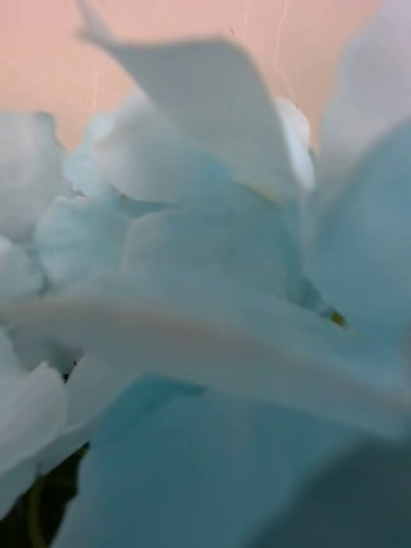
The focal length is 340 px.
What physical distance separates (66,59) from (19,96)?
0.02m

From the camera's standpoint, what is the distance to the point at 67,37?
0.10 m

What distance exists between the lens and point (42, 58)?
3.88 inches

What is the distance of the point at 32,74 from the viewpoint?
0.325 ft

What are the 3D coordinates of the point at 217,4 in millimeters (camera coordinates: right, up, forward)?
(4, 81, 99)

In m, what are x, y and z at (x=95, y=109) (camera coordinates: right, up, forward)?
(-0.033, 0.051, 0.102)

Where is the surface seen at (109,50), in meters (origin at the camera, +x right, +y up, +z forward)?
(-0.028, 0.067, 0.099)

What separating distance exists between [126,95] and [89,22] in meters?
0.02

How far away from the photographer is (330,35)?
0.341 ft

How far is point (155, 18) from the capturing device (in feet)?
0.32

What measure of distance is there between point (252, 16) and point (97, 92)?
0.05 m

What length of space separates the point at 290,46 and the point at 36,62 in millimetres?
77

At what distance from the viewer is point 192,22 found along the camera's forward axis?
3.92 inches

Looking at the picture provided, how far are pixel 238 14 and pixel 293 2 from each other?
0.68 inches

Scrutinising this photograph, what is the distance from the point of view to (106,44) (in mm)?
99

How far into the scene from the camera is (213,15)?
0.10m

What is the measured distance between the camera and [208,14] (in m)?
0.10

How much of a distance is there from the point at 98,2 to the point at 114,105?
0.094 ft
